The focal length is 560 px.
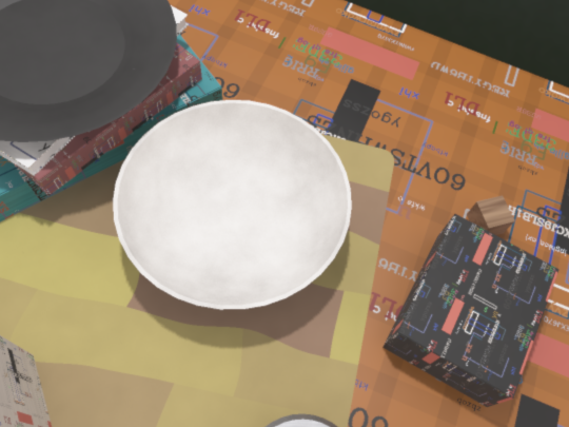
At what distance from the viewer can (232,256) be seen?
1.541 ft

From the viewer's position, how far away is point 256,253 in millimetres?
472

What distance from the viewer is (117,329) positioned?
444 millimetres

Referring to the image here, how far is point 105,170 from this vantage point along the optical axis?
50.3 centimetres

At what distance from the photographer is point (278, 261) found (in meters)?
0.466

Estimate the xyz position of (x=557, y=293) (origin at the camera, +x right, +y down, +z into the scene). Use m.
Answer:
(0.242, 0.071, 0.475)

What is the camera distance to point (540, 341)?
456mm

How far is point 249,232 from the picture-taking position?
480mm

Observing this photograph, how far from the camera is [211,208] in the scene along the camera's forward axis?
0.488 m

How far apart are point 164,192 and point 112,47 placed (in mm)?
124

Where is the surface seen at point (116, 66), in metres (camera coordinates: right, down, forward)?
(-0.134, -0.117, 0.457)

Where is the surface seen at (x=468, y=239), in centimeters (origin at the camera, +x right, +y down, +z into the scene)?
(14.8, 2.1, 43.6)

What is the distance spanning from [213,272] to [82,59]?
200mm

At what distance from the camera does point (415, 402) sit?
1.410 ft
